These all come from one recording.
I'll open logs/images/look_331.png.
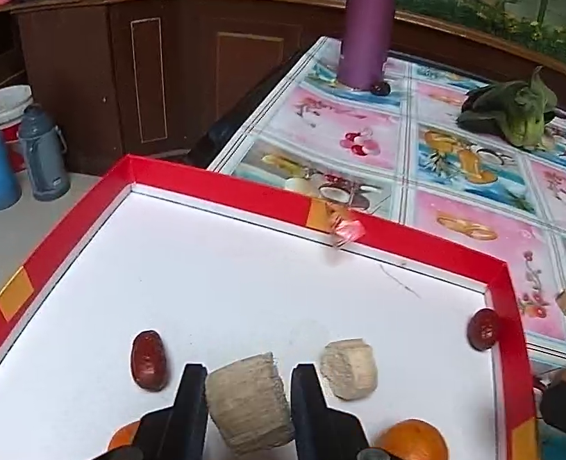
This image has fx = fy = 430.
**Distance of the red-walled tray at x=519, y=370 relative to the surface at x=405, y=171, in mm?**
219mm

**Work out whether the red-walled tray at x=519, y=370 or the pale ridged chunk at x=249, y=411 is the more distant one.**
the red-walled tray

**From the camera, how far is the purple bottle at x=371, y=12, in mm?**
462mm

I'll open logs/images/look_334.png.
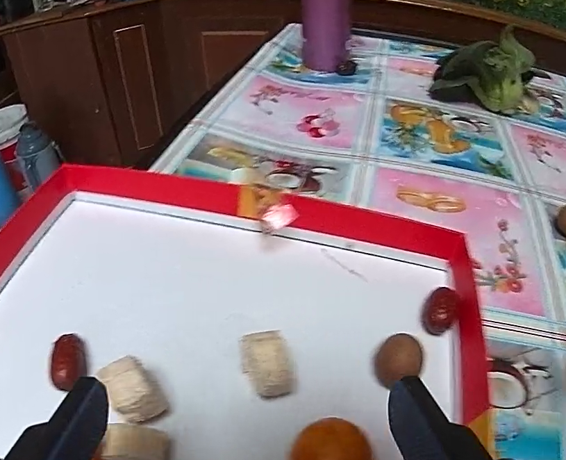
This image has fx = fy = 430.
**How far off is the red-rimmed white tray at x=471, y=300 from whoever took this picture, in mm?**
199mm

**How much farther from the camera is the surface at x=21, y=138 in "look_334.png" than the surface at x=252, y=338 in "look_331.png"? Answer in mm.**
1107mm

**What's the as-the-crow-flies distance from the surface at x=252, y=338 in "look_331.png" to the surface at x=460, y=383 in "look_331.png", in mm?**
114mm

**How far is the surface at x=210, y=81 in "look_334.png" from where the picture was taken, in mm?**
1409mm

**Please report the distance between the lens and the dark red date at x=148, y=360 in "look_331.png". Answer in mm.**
171mm

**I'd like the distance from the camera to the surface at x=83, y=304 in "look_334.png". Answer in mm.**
207mm

